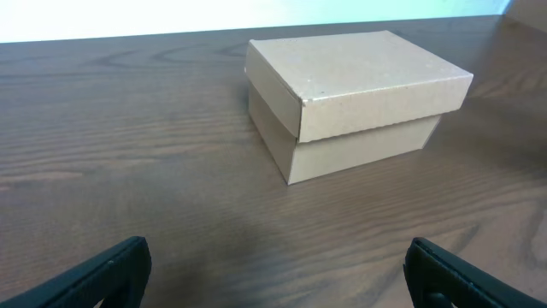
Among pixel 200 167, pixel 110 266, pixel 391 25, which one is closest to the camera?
pixel 110 266

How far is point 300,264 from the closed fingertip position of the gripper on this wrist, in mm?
150

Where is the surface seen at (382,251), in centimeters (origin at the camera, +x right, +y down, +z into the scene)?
(9.5, 8.6, 24.6)

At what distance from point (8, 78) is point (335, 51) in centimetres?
45.2

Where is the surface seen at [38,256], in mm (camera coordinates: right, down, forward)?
(-189, 81, 219)

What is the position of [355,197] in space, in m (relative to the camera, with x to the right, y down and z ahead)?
(0.083, 0.044, 0.288)

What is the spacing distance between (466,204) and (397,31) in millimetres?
518

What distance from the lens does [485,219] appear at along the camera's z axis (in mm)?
281

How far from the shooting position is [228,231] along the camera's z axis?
0.248 meters

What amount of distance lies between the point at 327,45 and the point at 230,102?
157 mm

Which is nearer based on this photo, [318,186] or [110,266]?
[110,266]

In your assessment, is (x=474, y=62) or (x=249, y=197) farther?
(x=474, y=62)

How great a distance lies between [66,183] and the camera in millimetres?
270

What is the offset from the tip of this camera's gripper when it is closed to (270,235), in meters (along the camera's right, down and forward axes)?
(-0.004, 0.039, 0.154)

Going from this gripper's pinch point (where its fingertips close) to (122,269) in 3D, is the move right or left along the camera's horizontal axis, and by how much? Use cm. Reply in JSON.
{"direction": "left", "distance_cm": 4.3}

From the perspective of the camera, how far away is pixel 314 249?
0.796 ft

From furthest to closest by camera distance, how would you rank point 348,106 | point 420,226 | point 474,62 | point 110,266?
point 474,62
point 420,226
point 348,106
point 110,266

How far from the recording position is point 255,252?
0.773ft

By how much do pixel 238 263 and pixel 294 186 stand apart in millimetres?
98

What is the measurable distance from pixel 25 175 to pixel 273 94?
0.852 ft

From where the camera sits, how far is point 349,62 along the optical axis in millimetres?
275

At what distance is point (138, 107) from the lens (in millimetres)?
366

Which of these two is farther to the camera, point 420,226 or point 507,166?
point 507,166

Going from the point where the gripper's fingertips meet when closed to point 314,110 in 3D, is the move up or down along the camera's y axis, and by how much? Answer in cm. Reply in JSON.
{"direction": "up", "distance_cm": 6.9}

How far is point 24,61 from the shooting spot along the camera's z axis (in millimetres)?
427

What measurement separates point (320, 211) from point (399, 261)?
8.1 cm

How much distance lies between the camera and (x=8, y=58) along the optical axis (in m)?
0.427
